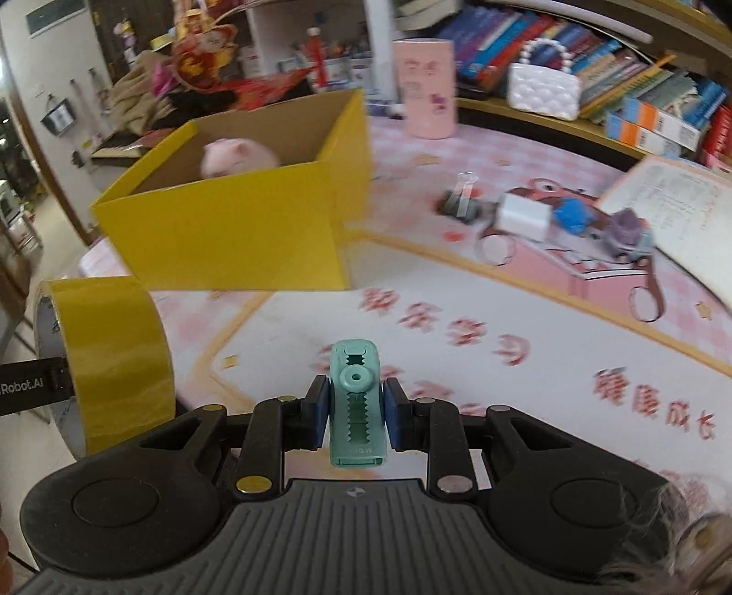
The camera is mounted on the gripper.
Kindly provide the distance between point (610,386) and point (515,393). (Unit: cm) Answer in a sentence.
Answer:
The distance of point (610,386) from point (515,393) is about 8.0 centimeters.
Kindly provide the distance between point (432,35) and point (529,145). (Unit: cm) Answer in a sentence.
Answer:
The distance of point (432,35) from point (529,145) is about 30.5 centimeters.
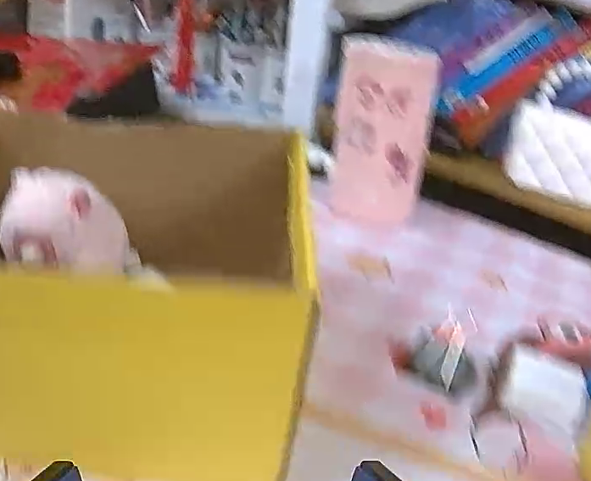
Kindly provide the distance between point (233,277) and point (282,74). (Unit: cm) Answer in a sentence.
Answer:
The distance of point (233,277) from point (282,74) is about 47.8 centimeters.
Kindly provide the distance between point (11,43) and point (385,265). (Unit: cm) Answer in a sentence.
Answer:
The distance of point (11,43) from point (385,265) is about 65.9 centimeters.
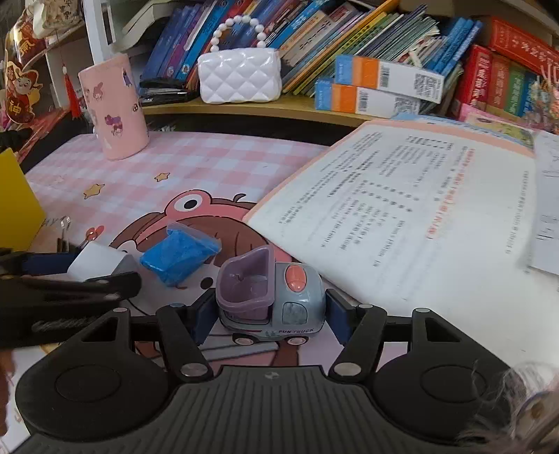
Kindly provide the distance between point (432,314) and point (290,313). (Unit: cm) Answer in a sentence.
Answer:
The distance of point (432,314) from point (290,313) is about 6.1 centimeters.
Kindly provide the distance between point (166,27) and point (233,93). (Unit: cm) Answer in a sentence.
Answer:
The distance of point (166,27) from point (233,93) is about 23.7 centimeters.
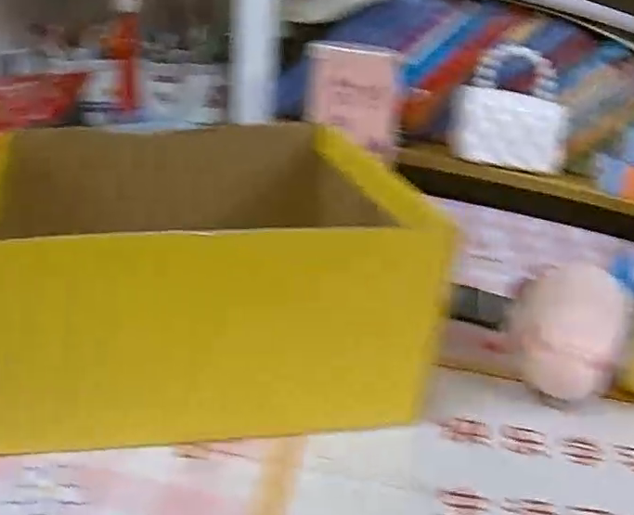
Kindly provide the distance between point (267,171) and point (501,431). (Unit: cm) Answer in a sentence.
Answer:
The distance of point (267,171) from point (501,431) is about 25.2 centimeters.
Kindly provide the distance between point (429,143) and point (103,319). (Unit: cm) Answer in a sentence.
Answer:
The distance of point (429,143) from point (103,319) is about 60.4 centimeters.
